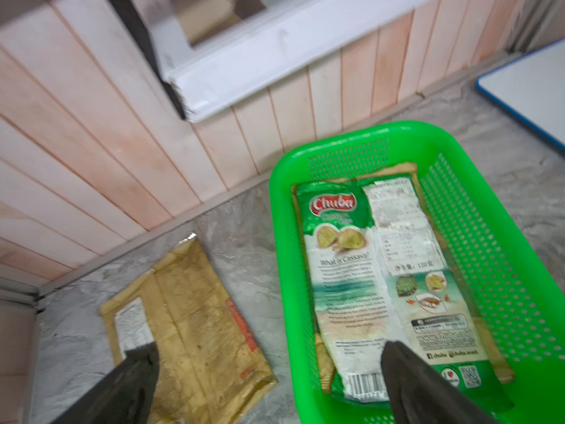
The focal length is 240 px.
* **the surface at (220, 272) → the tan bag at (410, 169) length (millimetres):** 352
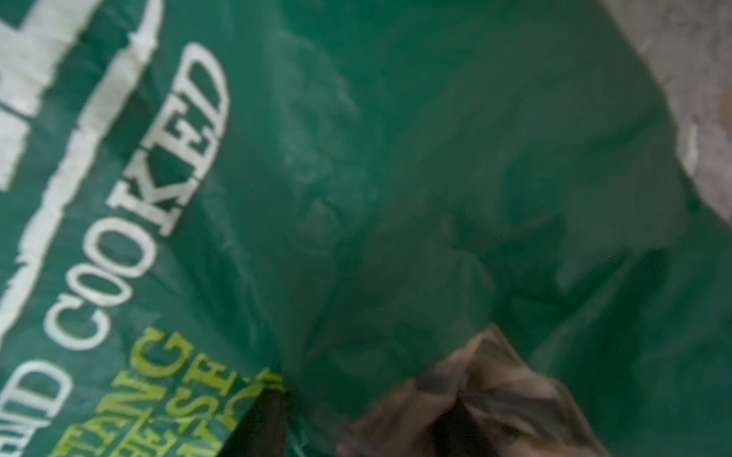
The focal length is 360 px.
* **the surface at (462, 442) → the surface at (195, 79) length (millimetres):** 83
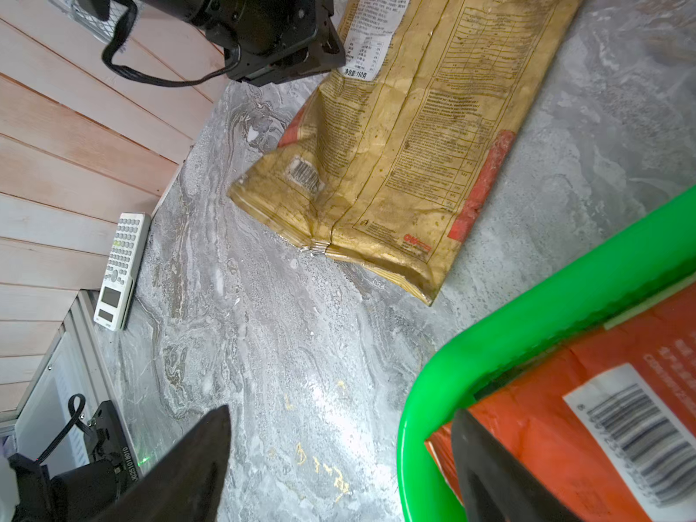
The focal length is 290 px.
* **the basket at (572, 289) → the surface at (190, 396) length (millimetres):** 381
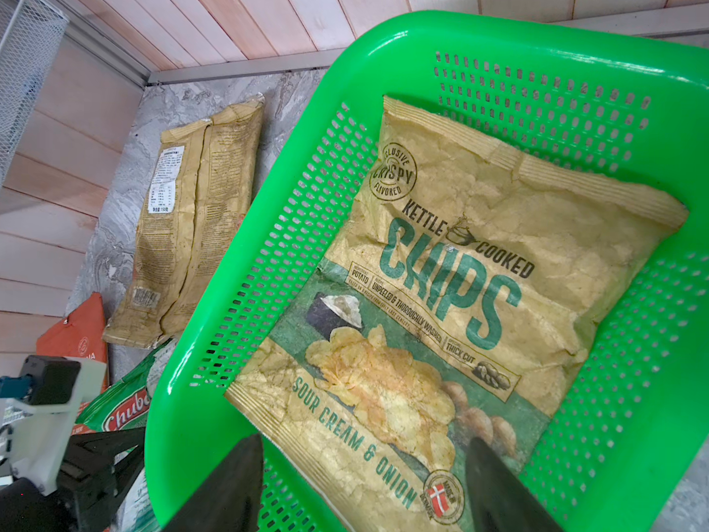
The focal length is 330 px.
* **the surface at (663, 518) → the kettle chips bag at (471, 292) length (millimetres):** 159
